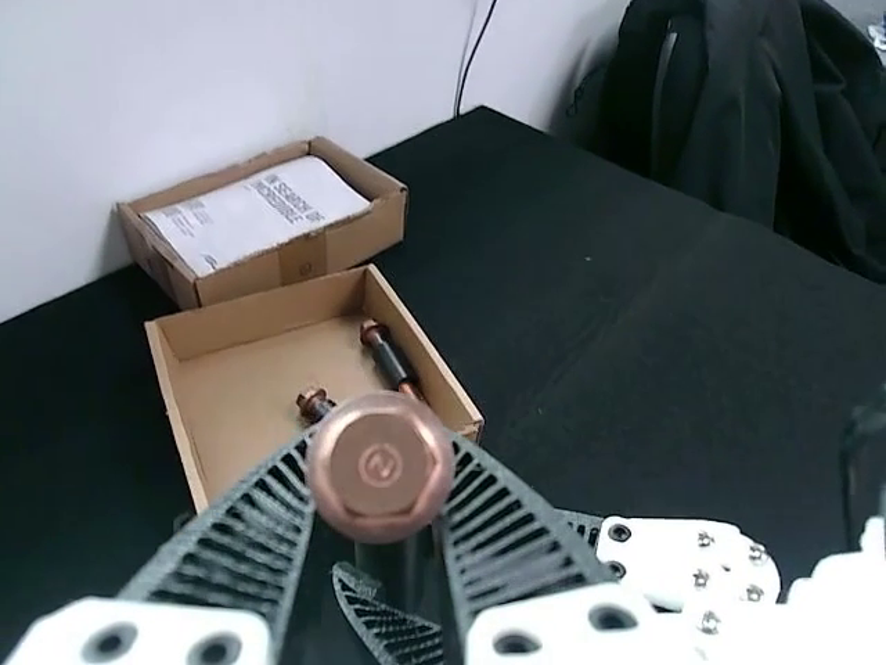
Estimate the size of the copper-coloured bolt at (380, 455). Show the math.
Physical size ≈ 2.2 cm
Edge pixels: (380, 392), (380, 543)
Apparent size = 543 - 392 = 151 px
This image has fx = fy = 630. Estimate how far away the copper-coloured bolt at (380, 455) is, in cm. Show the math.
Distance = focal length × physical size / apparent size = 630 × 2.2 / 151 = 9.2 cm
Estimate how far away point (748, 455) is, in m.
0.454
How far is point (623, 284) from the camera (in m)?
0.570
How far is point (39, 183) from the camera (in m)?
0.485
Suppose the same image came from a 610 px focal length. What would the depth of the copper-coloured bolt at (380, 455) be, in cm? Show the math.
Distance = focal length × physical size / apparent size = 610 × 2.2 / 151 = 8.9 cm
